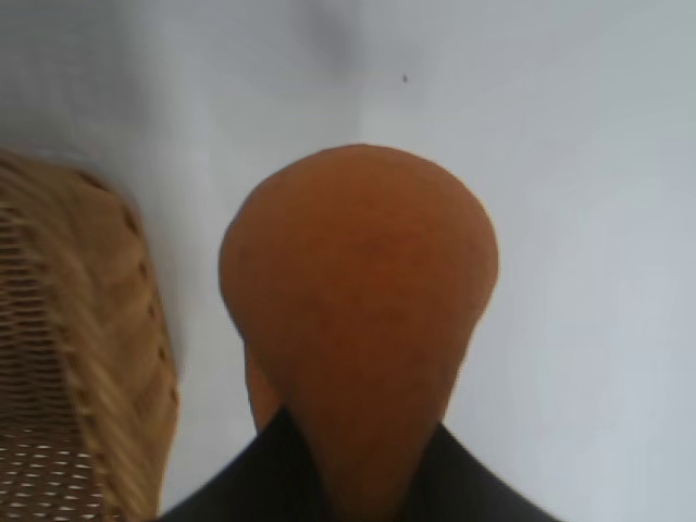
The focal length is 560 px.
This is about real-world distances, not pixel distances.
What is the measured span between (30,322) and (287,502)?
0.751 feet

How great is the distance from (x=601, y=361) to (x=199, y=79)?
200 mm

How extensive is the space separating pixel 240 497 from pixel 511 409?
203 millimetres

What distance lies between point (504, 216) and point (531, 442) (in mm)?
106

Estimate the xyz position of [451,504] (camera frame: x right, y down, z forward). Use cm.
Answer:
(1.2, 3.1, 6.8)

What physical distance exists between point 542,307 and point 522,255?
0.081 feet

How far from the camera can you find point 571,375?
240 millimetres

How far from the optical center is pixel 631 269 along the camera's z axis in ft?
0.734

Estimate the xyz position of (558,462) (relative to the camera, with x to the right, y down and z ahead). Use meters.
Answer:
(0.093, 0.097, 0.253)

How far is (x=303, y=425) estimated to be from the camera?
8.7cm

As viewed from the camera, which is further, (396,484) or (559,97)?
(559,97)

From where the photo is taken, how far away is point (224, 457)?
27.1 centimetres

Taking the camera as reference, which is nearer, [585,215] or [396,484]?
[396,484]

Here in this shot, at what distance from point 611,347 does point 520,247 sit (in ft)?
0.193

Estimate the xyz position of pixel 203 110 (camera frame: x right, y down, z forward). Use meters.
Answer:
(-0.058, -0.054, 0.221)

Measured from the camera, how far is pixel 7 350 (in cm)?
25.8

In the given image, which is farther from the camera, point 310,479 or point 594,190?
point 594,190

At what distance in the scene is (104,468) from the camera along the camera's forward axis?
17.5 centimetres

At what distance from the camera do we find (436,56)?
0.205 meters

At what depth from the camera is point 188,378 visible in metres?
0.261

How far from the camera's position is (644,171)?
21.1 centimetres
